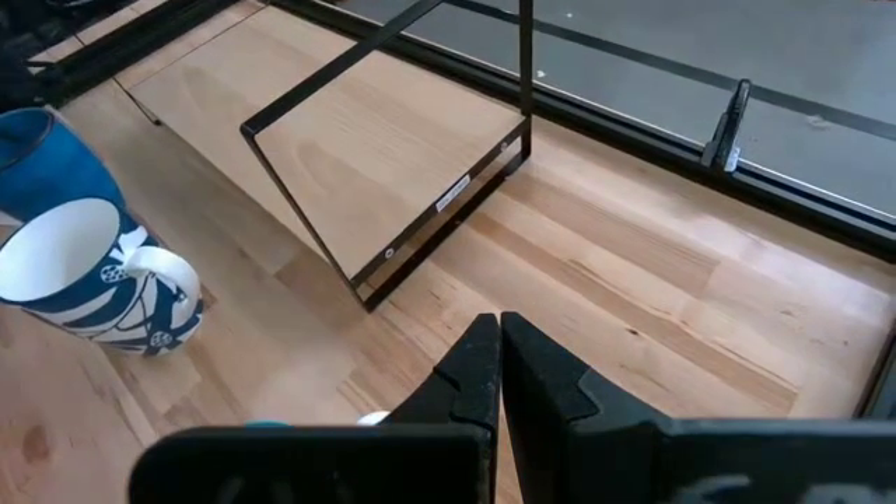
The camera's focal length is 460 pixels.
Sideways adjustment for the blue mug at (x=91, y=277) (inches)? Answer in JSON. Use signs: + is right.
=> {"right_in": -9.1}
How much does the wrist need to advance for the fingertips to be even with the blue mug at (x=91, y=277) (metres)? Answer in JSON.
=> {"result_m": 0.151}
